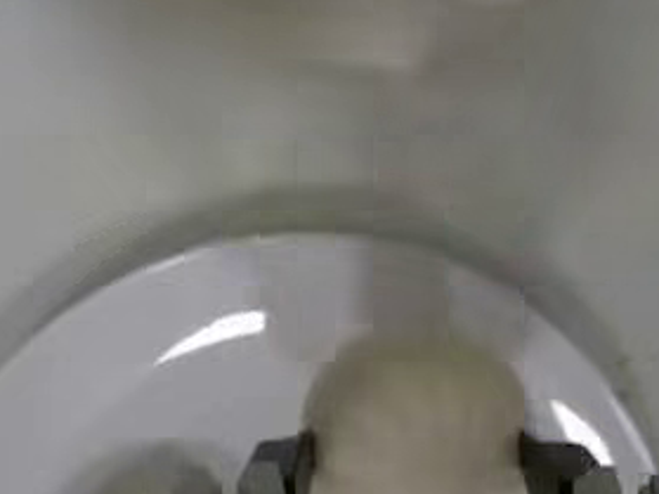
<question>Can you tell if the spot at pixel x=591, y=41 is more than 20 centimetres away from the camera?</question>
<answer>Yep</answer>
<question>Can you tell if the spot at pixel x=542, y=306 is more than 60 centimetres away from the camera?</question>
<answer>Nope</answer>
<question>Can you tell if the spot at pixel x=114, y=79 is more than 20 centimetres away from the camera?</question>
<answer>Yep</answer>
<question>Can you tell if the spot at pixel x=631, y=372 is more than 60 centimetres away from the camera?</question>
<answer>Nope</answer>
<question>Can you tell if the spot at pixel x=145, y=459 is more than 18 centimetres away from the camera?</question>
<answer>Yep</answer>
